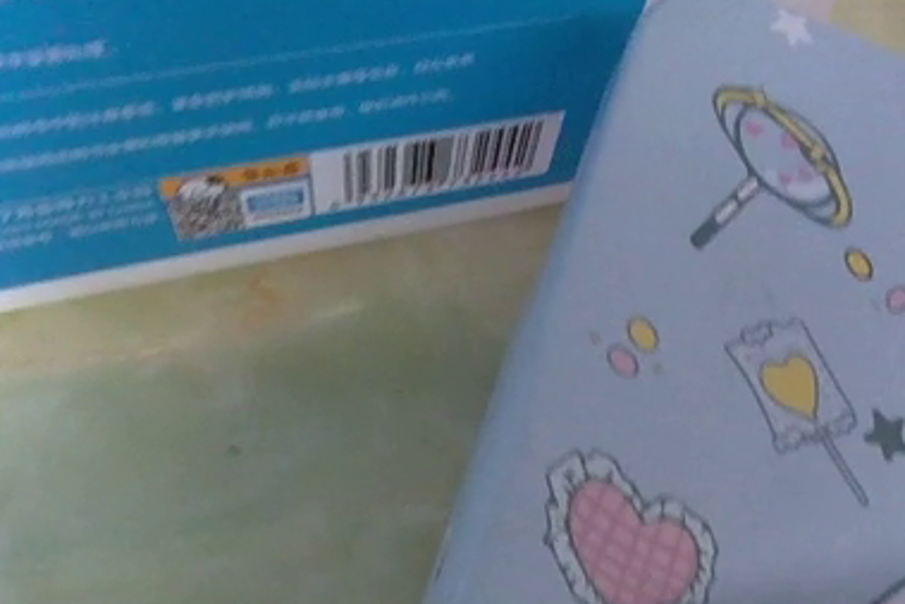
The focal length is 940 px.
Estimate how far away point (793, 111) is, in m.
0.123
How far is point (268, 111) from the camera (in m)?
0.148
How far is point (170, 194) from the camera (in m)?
0.161
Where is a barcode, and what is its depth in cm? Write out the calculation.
Pixel: (435, 163)
Opposite edges: (343, 178), (552, 144)
Apparent span = √((552 - 343)² + (178 - 144)²) = 212 px
True span ≈ 4.1 cm
Distance from the camera = focal length × true span / apparent span = 940 × 4.1 / 212 = 18.2 cm
